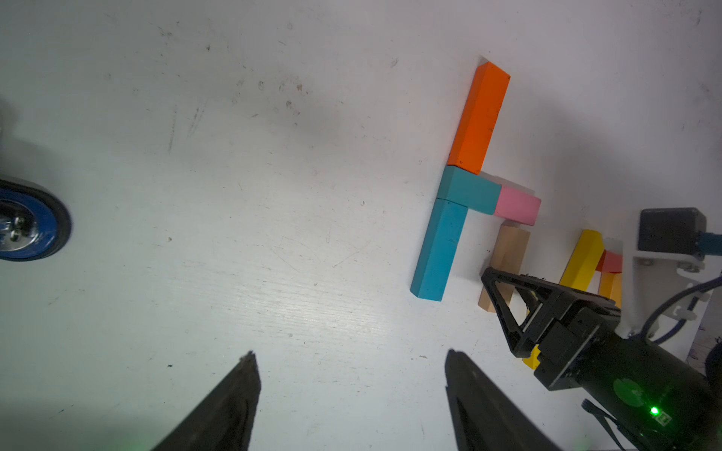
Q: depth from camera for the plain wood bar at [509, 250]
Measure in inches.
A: about 10 inches
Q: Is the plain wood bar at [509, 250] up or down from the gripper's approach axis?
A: down
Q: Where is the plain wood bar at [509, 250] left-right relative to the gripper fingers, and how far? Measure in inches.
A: right by 6 inches
